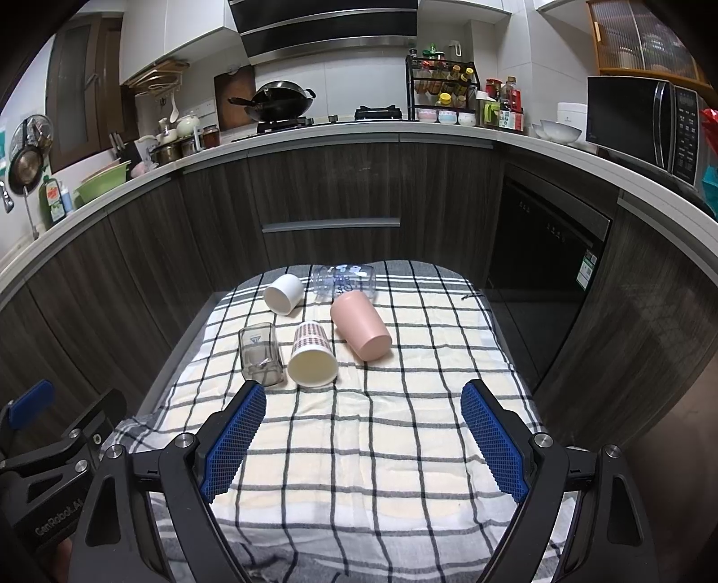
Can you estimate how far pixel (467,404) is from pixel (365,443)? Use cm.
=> 26.3 centimetres or so.
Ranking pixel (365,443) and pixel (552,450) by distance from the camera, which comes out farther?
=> The more distant is pixel (365,443).
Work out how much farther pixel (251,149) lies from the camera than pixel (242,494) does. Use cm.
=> Close to 63.3 centimetres.
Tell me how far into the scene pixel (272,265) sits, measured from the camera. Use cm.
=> Approximately 123.5 centimetres.
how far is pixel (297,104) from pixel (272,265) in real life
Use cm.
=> Around 77.2 centimetres, point to point.
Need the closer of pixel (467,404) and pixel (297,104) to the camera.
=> Pixel (467,404) is nearer.
